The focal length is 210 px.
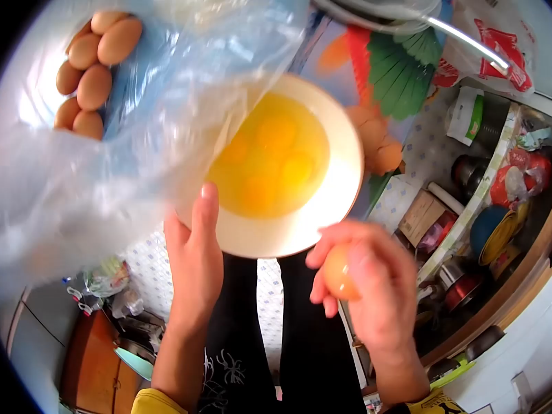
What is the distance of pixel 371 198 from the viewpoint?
0.841ft

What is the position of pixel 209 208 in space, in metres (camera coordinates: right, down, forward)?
(-0.052, 0.001, 0.159)

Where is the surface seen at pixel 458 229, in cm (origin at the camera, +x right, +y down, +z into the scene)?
(66.2, 8.0, 56.3)

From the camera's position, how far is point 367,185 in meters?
0.248

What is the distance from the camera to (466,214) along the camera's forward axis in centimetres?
53.5

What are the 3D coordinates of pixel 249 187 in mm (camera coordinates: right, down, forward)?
(-26, -19, 203)

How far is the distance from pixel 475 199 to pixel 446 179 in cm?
35.2

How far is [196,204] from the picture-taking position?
0.159m

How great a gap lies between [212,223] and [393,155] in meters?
0.177

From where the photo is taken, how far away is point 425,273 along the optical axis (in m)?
0.672

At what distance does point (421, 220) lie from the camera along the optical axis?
799 mm

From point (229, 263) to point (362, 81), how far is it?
344 mm

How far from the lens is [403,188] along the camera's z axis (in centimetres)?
84.1

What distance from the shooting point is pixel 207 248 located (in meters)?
0.155

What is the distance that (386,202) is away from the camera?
0.871 m
